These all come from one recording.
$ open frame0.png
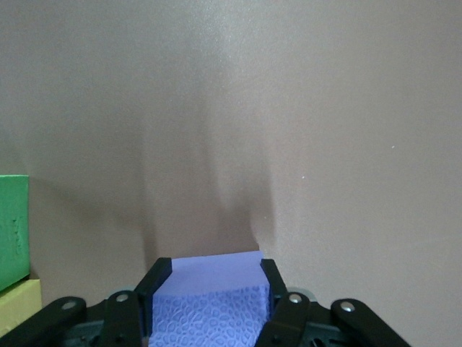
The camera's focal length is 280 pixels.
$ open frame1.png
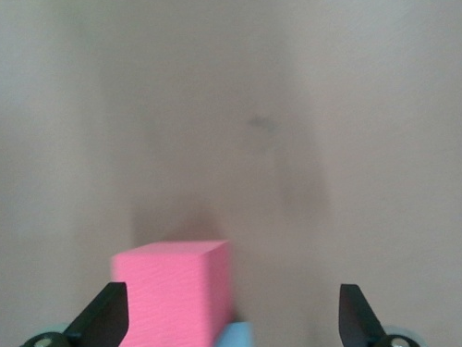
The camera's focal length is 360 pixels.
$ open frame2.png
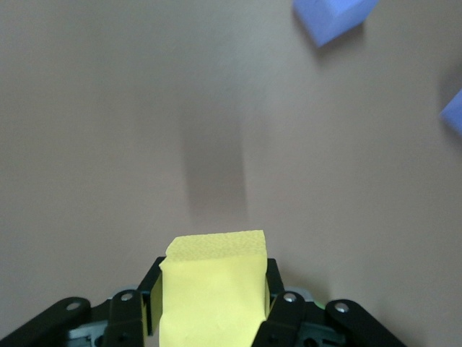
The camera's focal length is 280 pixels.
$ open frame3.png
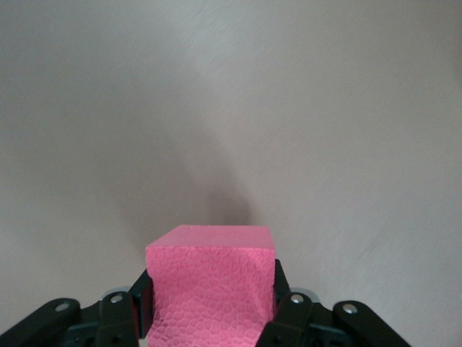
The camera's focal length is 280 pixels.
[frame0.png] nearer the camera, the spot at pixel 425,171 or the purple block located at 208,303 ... the purple block located at 208,303
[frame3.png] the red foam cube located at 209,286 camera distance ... 13 cm
